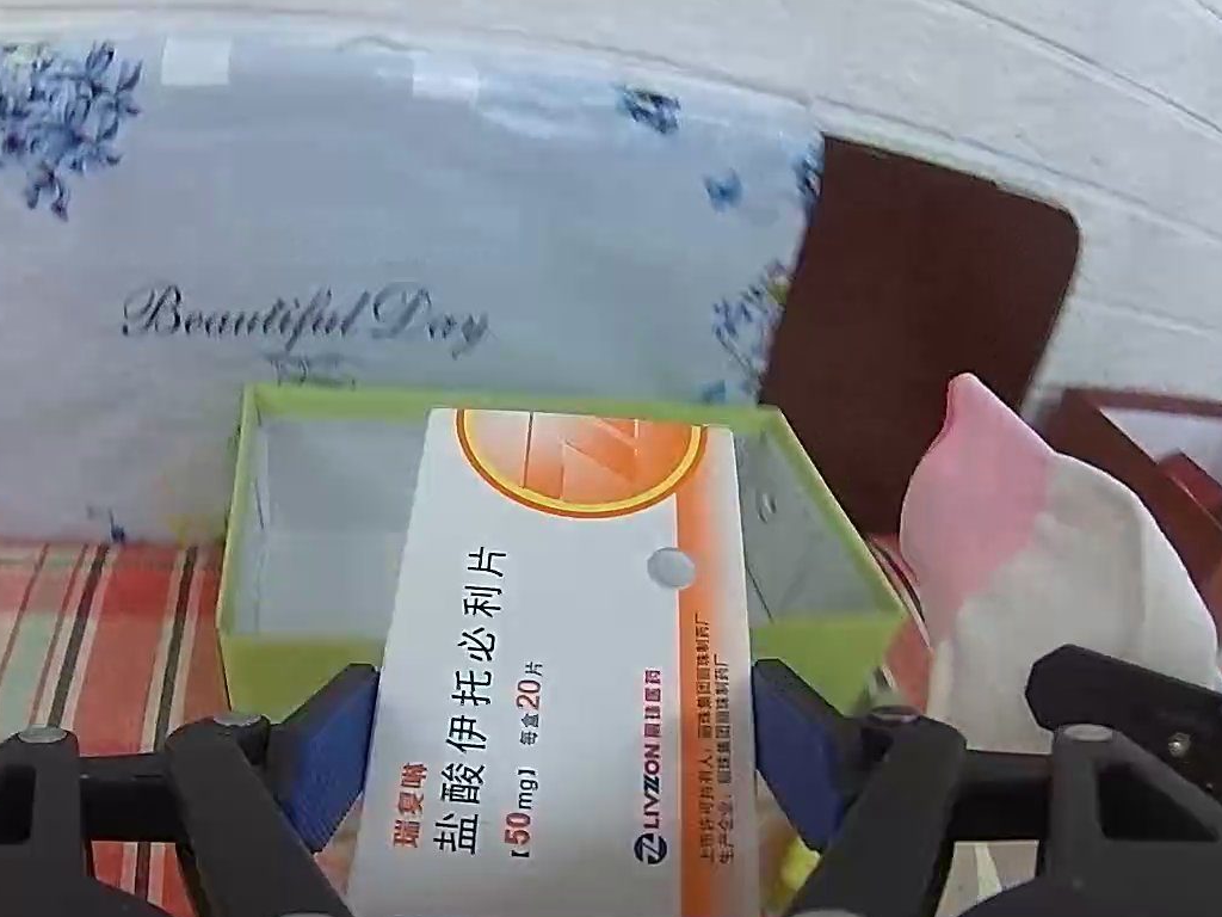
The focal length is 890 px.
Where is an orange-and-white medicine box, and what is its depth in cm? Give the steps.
Pixel: (566, 734)
Opposite edges: (383, 667), (748, 677)
Span in the image = sqrt((748 - 383)**2 + (677 - 667)**2) = 365 px
Physical span ~ 6.1 cm
Distance = focal length * physical span / span in the image = 890 * 6.1 / 365 = 14.9 cm
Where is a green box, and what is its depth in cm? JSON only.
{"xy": [327, 459], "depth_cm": 42.8}
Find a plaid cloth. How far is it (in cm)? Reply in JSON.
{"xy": [42, 637], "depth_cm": 36.1}
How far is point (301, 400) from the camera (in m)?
0.409
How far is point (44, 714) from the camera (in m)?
0.327
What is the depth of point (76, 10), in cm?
30.4
